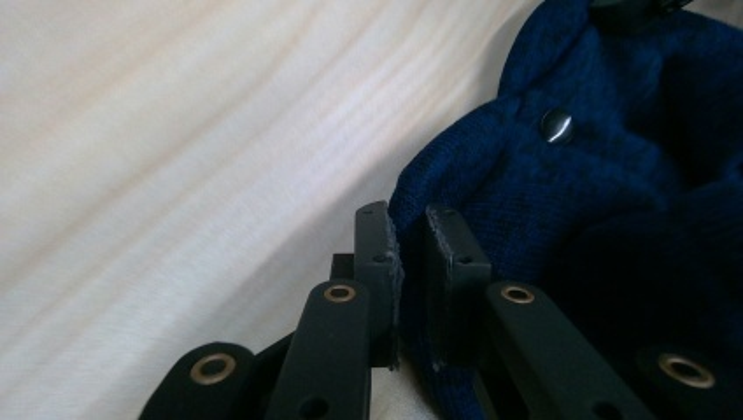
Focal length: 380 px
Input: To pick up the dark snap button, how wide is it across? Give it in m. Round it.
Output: 0.01 m
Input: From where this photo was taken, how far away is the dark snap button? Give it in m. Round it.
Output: 0.13 m
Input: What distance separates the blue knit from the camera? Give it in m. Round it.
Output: 0.12 m
